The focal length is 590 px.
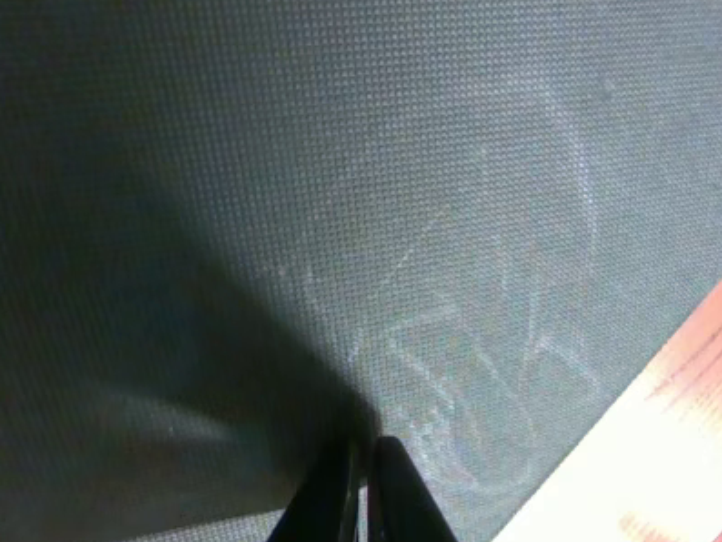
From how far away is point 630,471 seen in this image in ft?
0.85

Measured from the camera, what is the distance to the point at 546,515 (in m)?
0.25

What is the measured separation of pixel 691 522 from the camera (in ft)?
0.94

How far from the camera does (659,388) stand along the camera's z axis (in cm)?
24.7

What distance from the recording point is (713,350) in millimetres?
251

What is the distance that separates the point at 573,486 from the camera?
250 millimetres

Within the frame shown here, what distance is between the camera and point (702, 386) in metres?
0.26

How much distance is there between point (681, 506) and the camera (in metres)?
0.28
